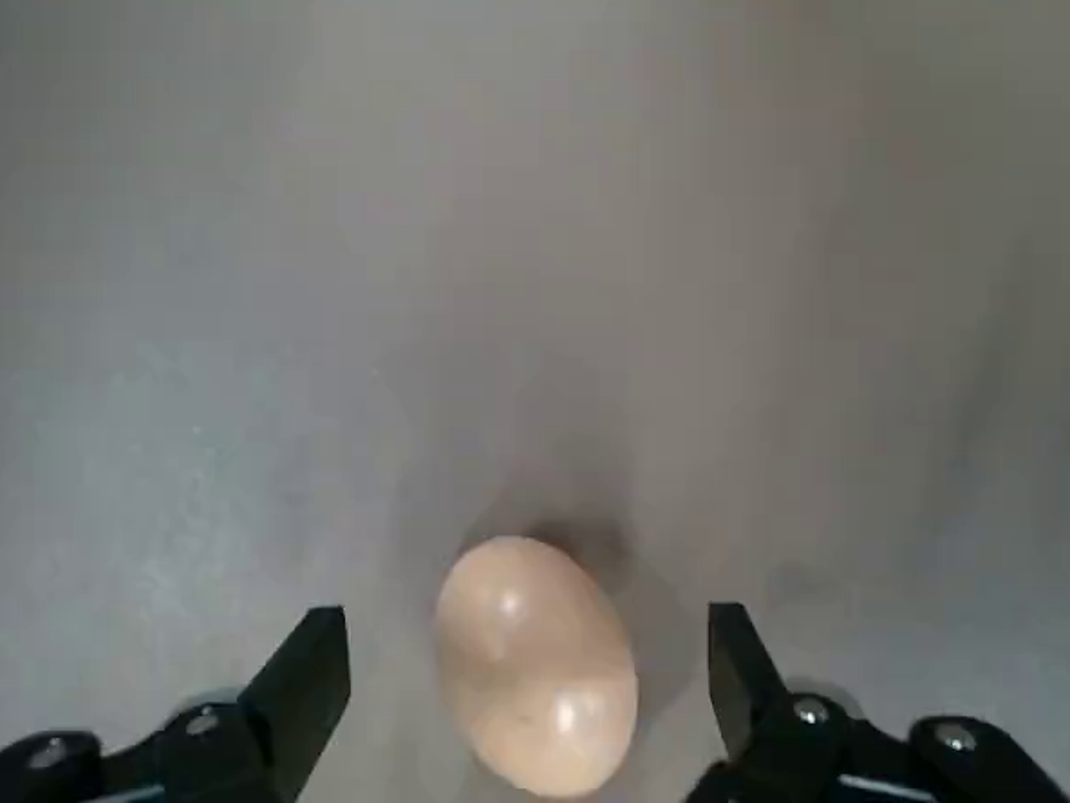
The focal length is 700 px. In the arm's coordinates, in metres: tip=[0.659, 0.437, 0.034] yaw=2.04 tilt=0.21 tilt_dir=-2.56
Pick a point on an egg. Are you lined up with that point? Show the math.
Egg: at (534, 664)
Where the gripper would land: (533, 617)
Offset right in the image ≈ 0.001 m
Offset up in the image ≈ -0.006 m
Image right, in the arm's axes = (cos(yaw), sin(yaw)) = (cos(2.04), sin(2.04)) = (-0.452, 0.892)
Image up, in the arm's axes = (-sin(yaw), cos(yaw)) = (-0.892, -0.452)
Move = offset right × image right + offset up × image up = 0.001 × (-0.452, 0.892) + (-0.006) × (-0.892, -0.452) = (0.005, 0.004) m
Target = tip + move = (0.659, 0.437) + (0.005, 0.004) = (0.664, 0.441) m
Length of the move = √(0.005² + 0.004²) = 0.006 m
Lined up (within 0.02 m)? 0.006 < 0.02, so yes
